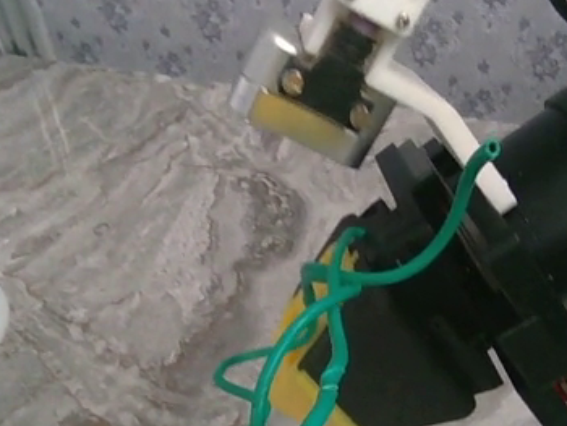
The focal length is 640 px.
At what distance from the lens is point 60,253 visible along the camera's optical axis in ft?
1.57

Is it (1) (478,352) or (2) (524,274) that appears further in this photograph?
(1) (478,352)

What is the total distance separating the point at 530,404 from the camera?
6.45 inches

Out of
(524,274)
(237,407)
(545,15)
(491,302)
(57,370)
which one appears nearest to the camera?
(524,274)

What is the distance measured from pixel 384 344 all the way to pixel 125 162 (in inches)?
16.78

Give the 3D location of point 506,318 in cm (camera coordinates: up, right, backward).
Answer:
(-2.7, 5.8, -16.1)

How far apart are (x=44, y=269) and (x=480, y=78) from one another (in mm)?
444

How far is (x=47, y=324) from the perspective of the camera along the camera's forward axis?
0.43 m

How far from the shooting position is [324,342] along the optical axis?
7.19 inches

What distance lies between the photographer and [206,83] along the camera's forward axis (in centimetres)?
66.2

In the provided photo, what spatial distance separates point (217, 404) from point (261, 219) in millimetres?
168

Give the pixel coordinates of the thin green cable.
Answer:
[316, 408]

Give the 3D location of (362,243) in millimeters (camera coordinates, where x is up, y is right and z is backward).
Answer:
(-10, 24, -192)

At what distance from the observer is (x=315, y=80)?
159 millimetres

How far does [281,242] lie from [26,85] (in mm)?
371

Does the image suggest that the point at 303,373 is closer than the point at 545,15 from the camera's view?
Yes

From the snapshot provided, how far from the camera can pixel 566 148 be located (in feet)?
0.57

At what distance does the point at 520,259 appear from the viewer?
0.478ft
